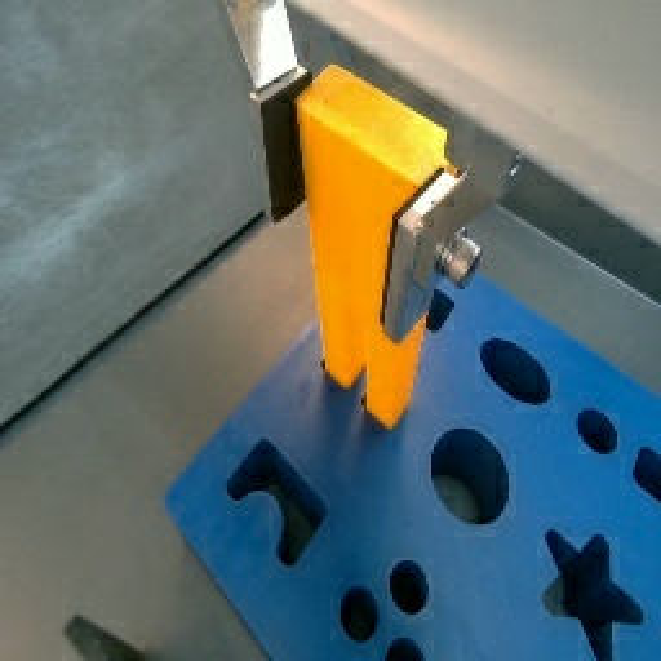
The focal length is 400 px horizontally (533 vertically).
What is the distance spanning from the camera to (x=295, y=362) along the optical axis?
26.0 centimetres

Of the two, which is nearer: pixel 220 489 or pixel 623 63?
pixel 623 63

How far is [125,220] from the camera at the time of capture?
334mm

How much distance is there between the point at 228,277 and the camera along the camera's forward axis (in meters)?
0.360

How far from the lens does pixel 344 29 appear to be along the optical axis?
9.5 centimetres

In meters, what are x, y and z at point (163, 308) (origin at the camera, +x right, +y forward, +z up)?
(-0.136, 0.344, 0.014)

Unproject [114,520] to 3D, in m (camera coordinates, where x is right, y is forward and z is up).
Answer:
(-0.136, 0.261, -0.093)

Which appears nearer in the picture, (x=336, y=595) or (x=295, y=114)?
(x=295, y=114)

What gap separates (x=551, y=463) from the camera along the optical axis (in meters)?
0.227

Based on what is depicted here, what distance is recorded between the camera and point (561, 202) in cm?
36.7

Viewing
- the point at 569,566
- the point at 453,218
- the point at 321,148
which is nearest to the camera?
the point at 453,218

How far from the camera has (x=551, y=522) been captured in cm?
21.2

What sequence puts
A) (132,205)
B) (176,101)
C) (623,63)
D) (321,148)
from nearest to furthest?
(623,63) < (321,148) < (132,205) < (176,101)

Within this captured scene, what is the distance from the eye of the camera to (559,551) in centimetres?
21.4

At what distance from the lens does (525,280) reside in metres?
0.360

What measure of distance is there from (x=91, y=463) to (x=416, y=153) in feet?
0.889

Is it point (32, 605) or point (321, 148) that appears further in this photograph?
point (32, 605)

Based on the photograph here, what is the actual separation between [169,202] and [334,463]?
23.5 cm

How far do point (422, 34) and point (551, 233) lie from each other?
1.194 feet

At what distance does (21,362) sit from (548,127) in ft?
1.144

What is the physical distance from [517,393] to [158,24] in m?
0.380

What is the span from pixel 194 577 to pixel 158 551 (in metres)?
0.027

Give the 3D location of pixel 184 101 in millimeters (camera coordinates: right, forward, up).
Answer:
(-126, 364, 156)
